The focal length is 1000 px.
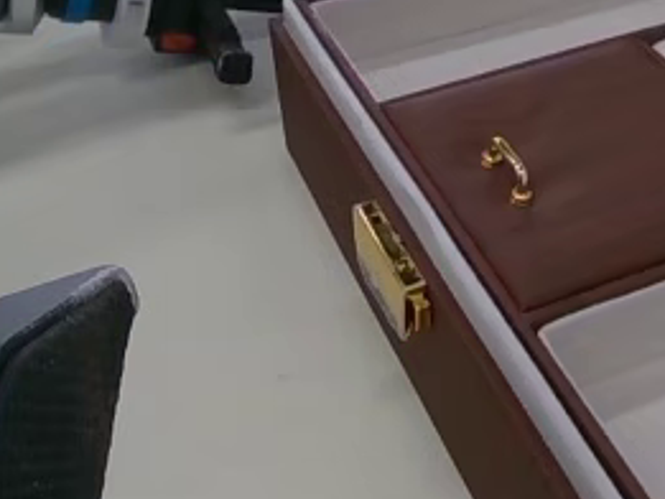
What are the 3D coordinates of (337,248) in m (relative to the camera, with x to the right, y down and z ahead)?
(0.002, 0.000, 0.301)

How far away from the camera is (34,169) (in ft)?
1.136

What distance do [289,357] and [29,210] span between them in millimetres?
113

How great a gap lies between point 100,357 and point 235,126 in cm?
26.6

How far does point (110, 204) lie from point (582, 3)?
0.554ft

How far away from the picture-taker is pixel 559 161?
0.748 feet

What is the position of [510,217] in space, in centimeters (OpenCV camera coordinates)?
(3.9, -0.7, 21.6)

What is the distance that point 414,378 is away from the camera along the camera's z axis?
0.839 feet

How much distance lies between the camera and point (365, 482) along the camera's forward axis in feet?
0.783

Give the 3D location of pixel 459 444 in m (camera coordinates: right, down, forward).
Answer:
(0.029, 0.045, 0.230)

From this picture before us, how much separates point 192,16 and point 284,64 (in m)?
0.075

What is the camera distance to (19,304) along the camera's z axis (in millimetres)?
87

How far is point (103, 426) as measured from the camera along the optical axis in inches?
3.73

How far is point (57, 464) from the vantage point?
0.267 feet

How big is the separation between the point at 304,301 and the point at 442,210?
77mm

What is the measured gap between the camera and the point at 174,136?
1.158 feet

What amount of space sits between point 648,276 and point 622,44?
0.088 m

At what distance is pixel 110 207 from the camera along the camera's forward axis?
12.87 inches
